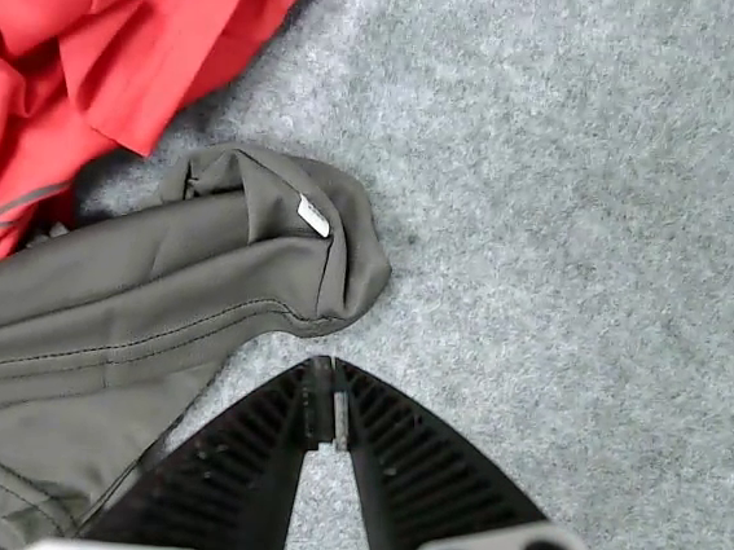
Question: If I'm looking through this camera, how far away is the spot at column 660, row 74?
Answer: Close to 0.238 m.

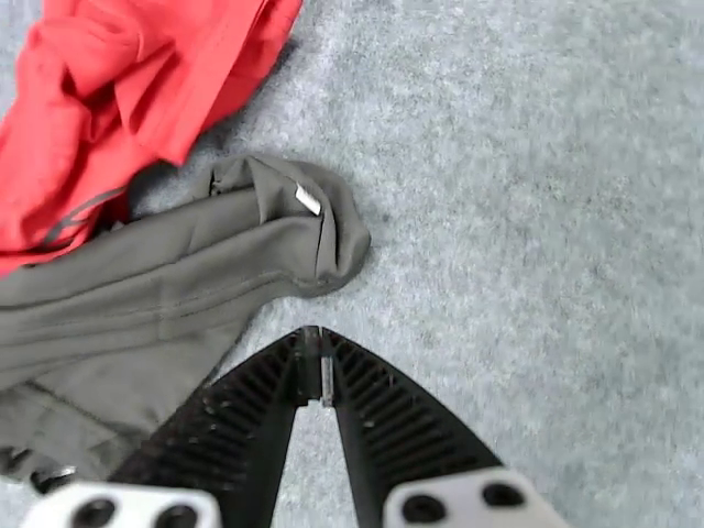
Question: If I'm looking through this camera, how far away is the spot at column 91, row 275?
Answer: Close to 0.226 m.

